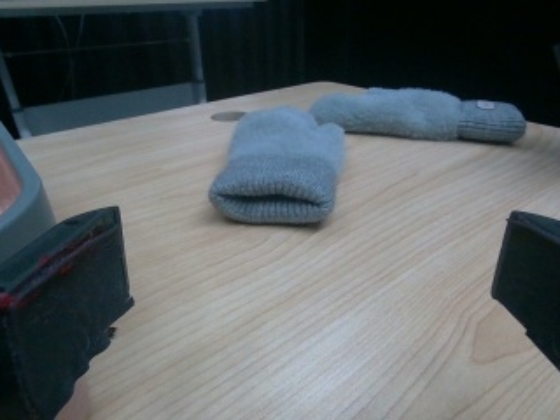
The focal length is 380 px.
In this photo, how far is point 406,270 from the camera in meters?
0.212

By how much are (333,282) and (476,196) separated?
15.5 cm

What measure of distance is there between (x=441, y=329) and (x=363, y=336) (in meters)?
0.037

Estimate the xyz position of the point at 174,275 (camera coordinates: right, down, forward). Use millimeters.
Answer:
(-59, 37, 210)

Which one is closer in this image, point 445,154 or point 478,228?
point 478,228

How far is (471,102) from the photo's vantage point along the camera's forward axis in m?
0.406

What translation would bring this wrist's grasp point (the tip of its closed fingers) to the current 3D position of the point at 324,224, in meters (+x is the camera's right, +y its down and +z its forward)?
(0.022, 0.003, 0.144)

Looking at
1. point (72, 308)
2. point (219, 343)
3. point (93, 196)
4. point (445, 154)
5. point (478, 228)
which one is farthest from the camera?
point (445, 154)

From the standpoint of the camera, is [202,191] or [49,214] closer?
[49,214]

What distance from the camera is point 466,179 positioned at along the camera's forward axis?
12.43 inches

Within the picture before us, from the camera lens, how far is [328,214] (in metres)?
0.246

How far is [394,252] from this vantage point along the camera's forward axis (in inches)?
8.97

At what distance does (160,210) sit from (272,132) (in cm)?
11.5

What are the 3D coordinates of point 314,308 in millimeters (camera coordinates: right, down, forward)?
(17, 49, 187)

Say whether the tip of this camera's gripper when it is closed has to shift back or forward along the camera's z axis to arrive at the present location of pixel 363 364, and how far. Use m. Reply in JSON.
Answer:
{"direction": "forward", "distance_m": 0.044}

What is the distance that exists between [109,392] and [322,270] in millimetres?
119

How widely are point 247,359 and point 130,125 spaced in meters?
0.400

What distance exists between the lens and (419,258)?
22.3cm

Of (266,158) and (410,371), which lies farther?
(266,158)

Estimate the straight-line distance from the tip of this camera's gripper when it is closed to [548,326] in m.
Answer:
0.061

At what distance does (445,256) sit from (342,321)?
85 millimetres

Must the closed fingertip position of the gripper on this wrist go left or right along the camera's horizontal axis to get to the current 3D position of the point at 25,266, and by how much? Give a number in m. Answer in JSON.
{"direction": "left", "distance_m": 0.048}

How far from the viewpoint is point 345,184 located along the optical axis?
1.018 feet

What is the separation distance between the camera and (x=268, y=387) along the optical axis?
149mm

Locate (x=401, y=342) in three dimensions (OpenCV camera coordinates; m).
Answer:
(0.054, 0.058, 0.168)

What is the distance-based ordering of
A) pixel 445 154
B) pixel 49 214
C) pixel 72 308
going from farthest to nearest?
pixel 445 154
pixel 49 214
pixel 72 308

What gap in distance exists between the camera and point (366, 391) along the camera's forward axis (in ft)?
0.482
